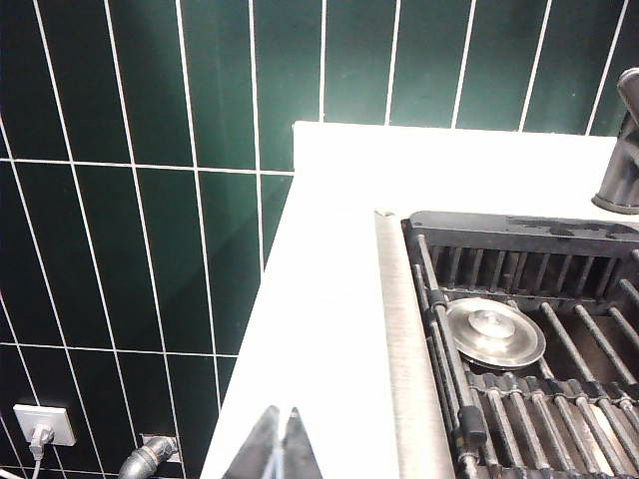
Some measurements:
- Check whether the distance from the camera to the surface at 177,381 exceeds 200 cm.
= no
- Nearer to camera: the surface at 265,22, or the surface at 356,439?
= surface at 356,439
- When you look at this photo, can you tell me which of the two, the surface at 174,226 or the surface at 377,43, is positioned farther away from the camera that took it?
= surface at 174,226
